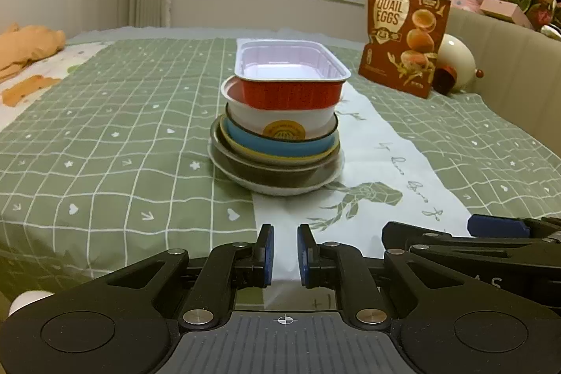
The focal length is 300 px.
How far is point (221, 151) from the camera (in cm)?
34.3
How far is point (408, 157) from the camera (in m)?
0.48
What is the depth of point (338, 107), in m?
0.63
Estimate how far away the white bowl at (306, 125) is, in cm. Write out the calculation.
Actual size ≈ 12.3 cm
Opposite edges: (225, 98), (329, 130)
Apparent size = sqrt((329 - 225)^2 + (130 - 98)^2) = 109 px
Depth = focal length * actual size / apparent size = 300 * 12.3 / 109 = 33.9 cm
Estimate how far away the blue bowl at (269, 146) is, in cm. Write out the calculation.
Actual size ≈ 12.3 cm
Opposite edges: (227, 132), (331, 147)
Apparent size = sqrt((331 - 227)^2 + (147 - 132)^2) = 105 px
Depth = focal length * actual size / apparent size = 300 * 12.3 / 105 = 35.1 cm
